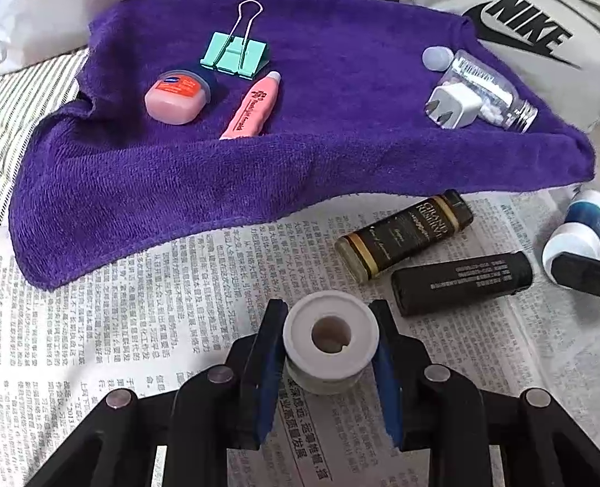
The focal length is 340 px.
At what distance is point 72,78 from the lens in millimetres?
196

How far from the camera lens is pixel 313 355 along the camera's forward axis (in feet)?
0.309

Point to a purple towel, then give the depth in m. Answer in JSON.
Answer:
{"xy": [332, 150], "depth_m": 0.138}

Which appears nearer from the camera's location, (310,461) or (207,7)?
(310,461)

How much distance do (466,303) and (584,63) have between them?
32.3 cm

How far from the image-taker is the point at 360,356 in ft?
0.307

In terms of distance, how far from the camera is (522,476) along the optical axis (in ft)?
0.155

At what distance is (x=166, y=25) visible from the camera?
0.703ft

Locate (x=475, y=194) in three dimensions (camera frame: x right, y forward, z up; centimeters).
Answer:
(10.6, 18.5, 2.9)

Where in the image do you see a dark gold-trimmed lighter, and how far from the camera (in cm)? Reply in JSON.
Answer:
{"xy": [404, 235], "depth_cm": 14.9}

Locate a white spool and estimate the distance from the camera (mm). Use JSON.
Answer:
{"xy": [329, 336], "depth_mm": 108}

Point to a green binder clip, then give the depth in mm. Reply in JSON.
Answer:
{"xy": [234, 53], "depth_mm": 199}

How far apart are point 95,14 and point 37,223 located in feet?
0.662

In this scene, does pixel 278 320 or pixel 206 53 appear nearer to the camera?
pixel 278 320

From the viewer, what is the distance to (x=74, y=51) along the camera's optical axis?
0.715 ft

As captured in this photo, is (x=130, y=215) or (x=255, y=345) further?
(x=130, y=215)

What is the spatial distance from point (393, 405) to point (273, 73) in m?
0.195

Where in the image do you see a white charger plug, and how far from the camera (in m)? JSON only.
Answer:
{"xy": [451, 105], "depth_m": 0.197}

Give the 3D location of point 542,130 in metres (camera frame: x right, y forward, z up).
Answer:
(0.189, 0.205, 0.087)

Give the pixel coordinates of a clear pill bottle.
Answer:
(489, 94)

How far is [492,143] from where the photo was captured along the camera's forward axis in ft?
0.530

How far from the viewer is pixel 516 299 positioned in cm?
15.0

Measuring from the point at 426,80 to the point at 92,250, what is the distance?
26.6 cm
